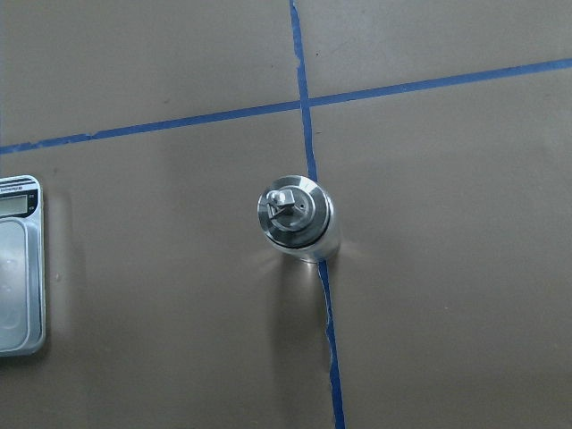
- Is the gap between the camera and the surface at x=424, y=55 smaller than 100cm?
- Yes
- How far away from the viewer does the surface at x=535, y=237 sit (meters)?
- 0.428m
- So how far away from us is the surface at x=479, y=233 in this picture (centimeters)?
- 43.5cm
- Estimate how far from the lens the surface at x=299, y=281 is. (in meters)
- 0.451m
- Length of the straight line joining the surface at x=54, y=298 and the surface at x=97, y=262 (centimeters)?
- 6.6cm
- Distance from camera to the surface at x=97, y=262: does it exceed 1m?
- No
